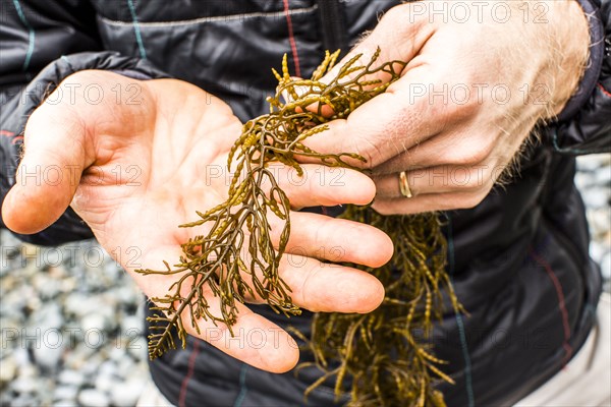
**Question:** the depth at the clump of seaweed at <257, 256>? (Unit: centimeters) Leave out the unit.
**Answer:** 44.4

